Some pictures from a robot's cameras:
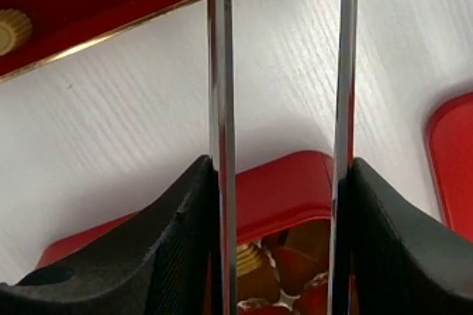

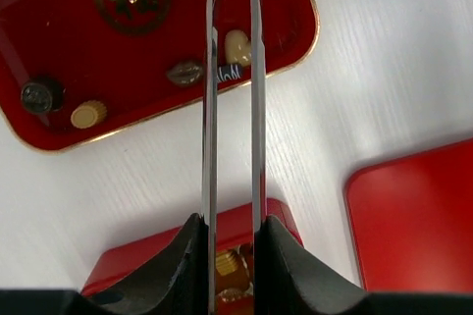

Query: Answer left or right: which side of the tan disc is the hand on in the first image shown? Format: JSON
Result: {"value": "right"}
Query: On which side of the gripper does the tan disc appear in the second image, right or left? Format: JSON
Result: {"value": "left"}
